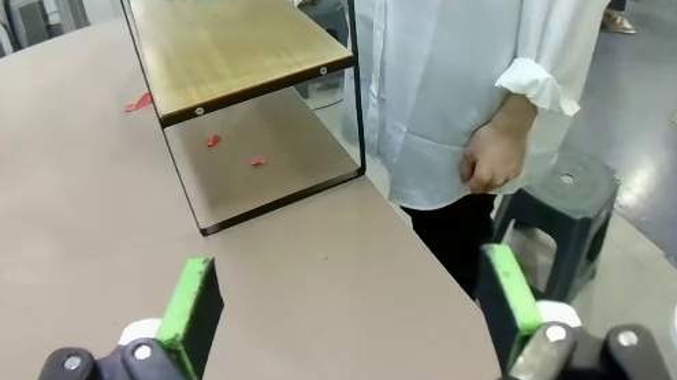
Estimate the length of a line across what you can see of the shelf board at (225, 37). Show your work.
Actual size ~ 20.0 cm
Edges: (144, 64), (303, 12)
Size in the image = sqrt((303 - 144)**2 + (64 - 12)**2) = 167 px
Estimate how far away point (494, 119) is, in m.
0.637
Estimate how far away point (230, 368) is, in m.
0.393
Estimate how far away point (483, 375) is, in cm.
36.1
